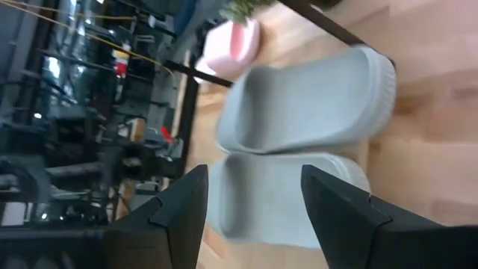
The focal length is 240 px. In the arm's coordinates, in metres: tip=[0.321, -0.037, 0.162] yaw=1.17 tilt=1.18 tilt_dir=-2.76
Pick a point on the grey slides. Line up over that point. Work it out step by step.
Grey slides: at (314, 97)
Going straight down, the gripper lands at: (439, 195)
Error right in the image ≈ -0.046 m
Error up in the image ≈ 0.087 m
Image right, in the arm's axes = (cos(yaw), sin(yaw)) = (cos(1.17), sin(1.17)) = (0.390, 0.921)
Image up, in the arm's axes = (-sin(yaw), cos(yaw)) = (-0.921, 0.390)
Move = error right * image right + error up * image up = -0.046 * (0.390, 0.921) + 0.087 * (-0.921, 0.390) = (-0.098, -0.008) m
Goal = tip + move = (0.321, -0.037) + (-0.098, -0.008) = (0.223, -0.045) m
Length of the move = sqrt((-0.098)^2 + (-0.008)^2) = 0.098 m
Already lined up (within 0.02 m)? 0.098 >= 0.02, so no
